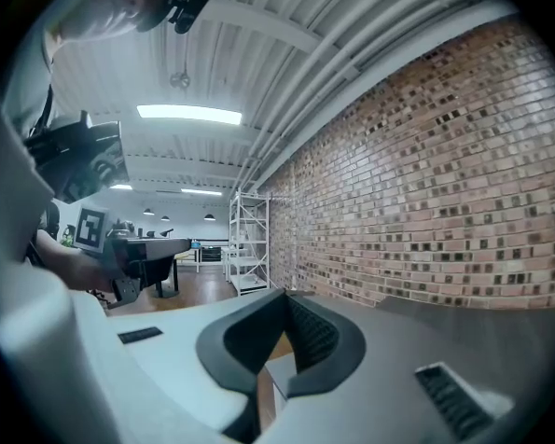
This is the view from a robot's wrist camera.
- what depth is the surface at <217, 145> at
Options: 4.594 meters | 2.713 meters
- 2.713 meters
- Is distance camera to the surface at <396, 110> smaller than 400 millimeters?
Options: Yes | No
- No
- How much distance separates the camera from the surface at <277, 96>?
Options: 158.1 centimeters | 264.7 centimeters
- 158.1 centimeters
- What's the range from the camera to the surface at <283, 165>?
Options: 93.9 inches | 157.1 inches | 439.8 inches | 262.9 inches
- 93.9 inches
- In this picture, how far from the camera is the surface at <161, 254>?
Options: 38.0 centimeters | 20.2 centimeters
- 20.2 centimeters
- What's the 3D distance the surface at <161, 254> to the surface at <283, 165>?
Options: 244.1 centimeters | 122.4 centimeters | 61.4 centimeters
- 244.1 centimeters
